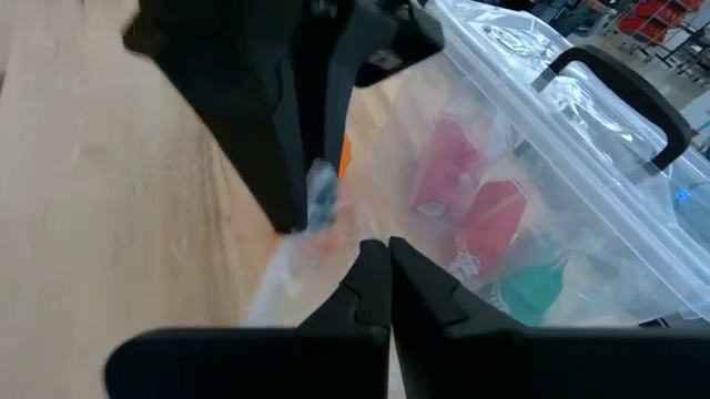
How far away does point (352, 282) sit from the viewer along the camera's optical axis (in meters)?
0.075

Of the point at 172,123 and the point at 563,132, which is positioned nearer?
the point at 563,132

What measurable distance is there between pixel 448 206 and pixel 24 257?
0.901 feet

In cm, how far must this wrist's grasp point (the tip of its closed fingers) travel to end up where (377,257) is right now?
2.1

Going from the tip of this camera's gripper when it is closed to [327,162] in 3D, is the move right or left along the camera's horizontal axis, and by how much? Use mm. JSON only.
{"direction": "left", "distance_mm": 19}

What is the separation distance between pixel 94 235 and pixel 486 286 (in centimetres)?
26.9

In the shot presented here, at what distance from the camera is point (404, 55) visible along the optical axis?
0.180 metres

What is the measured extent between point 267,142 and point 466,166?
0.203 metres

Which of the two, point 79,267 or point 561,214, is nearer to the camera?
point 79,267

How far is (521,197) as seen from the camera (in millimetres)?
246

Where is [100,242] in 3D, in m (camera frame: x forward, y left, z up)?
(0.207, 0.147, -0.025)

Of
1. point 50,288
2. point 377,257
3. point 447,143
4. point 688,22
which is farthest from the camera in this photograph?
point 688,22

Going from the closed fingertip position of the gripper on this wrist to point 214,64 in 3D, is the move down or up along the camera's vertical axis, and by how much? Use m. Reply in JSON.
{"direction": "up", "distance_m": 0.058}

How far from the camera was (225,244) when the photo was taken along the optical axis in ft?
0.788

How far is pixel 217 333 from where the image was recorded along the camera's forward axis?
0.036 meters

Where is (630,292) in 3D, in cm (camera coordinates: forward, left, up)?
(20.1, -15.4, -5.2)

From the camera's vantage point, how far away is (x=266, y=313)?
0.730 feet

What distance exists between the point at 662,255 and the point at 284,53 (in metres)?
0.195

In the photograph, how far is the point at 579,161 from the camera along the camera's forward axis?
0.630 feet

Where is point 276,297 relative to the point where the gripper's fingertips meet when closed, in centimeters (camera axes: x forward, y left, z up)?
(12.2, 6.1, -4.4)

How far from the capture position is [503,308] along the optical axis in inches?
10.88

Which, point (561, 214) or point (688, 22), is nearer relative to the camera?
point (561, 214)

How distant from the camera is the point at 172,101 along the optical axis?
29.7 cm

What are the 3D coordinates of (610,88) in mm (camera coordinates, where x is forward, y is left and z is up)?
(234, -167, 73)

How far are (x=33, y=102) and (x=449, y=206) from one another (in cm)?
31.0

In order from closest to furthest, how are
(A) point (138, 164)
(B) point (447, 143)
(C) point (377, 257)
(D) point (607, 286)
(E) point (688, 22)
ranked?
(C) point (377, 257) < (D) point (607, 286) < (A) point (138, 164) < (B) point (447, 143) < (E) point (688, 22)

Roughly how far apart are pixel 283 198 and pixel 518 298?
8.91 inches
